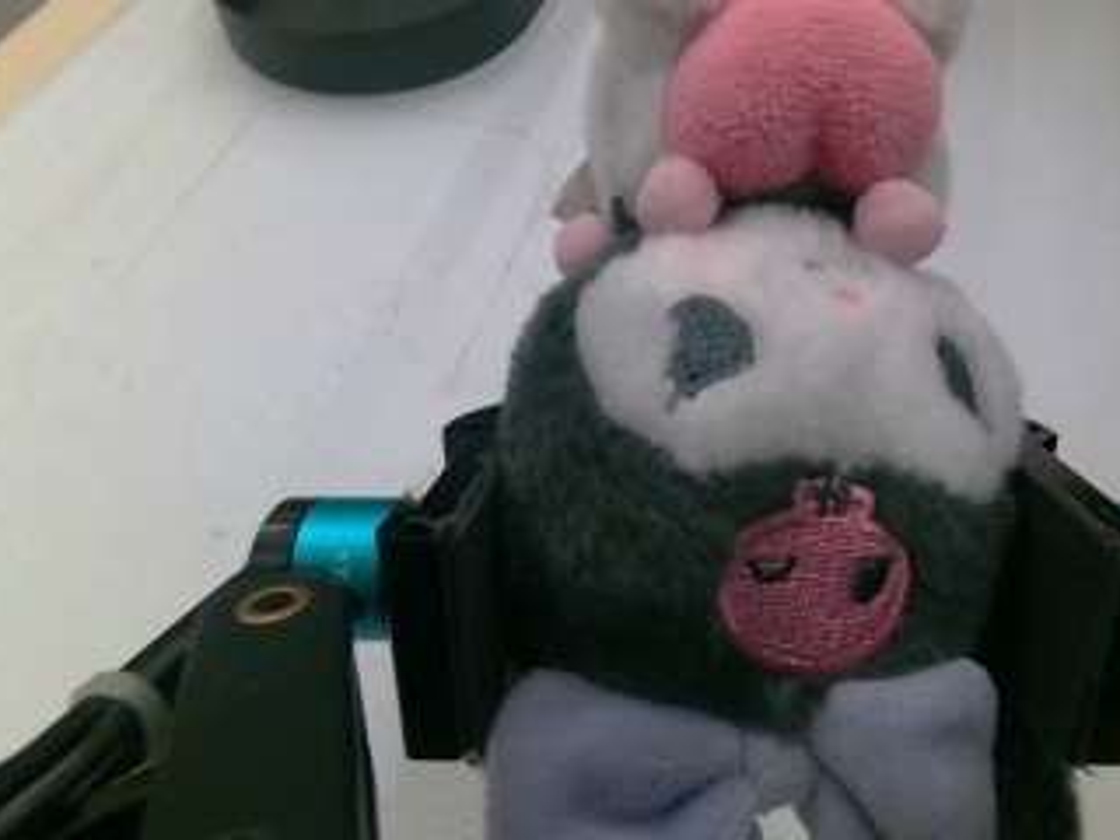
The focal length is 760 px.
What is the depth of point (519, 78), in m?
0.333
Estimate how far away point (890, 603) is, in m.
0.061
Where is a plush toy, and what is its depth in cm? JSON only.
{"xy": [764, 428], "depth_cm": 5.9}
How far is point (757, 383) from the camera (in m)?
0.059
